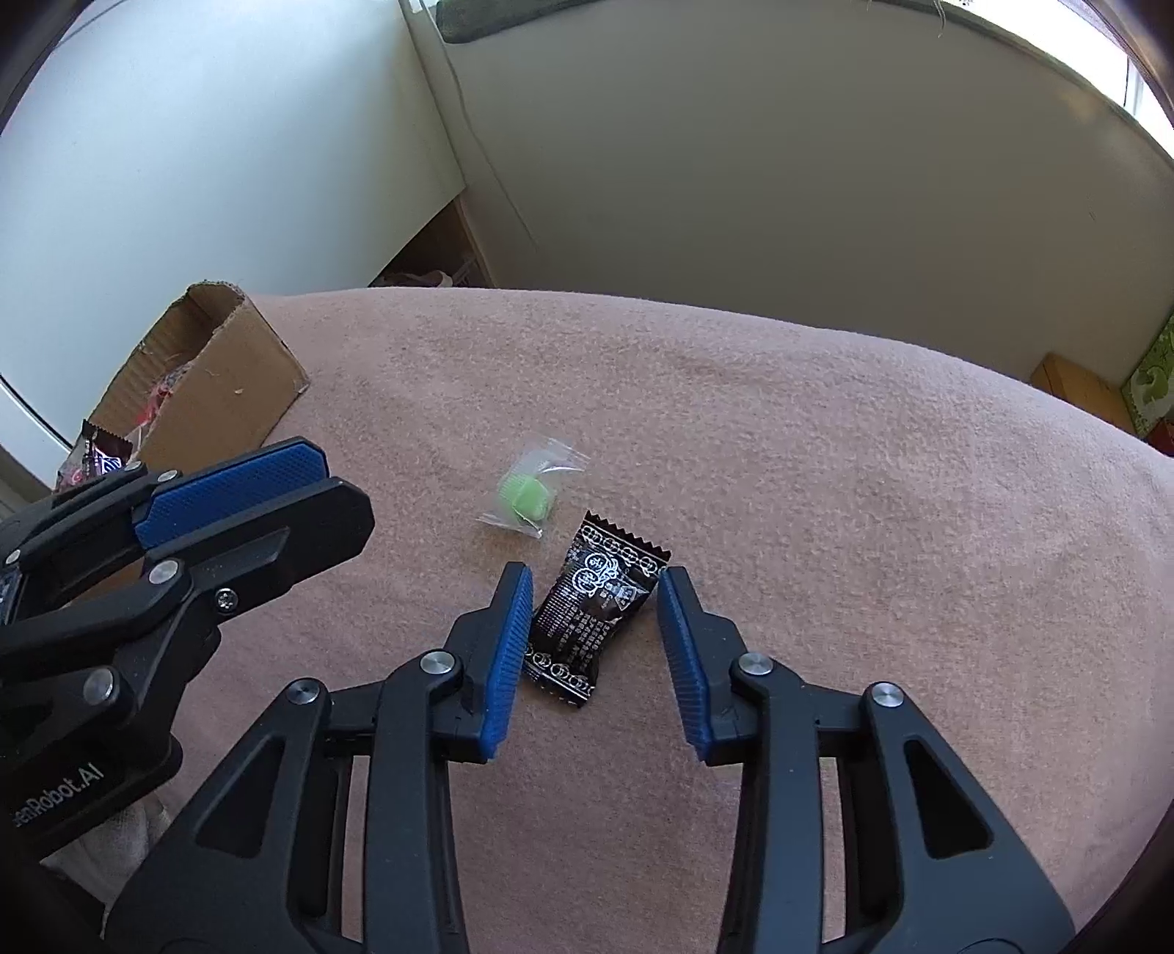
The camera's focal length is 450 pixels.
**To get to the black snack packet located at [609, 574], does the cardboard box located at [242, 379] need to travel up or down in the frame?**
Down

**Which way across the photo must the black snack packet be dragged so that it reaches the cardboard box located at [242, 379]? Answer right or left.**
Left

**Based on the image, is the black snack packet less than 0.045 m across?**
Yes

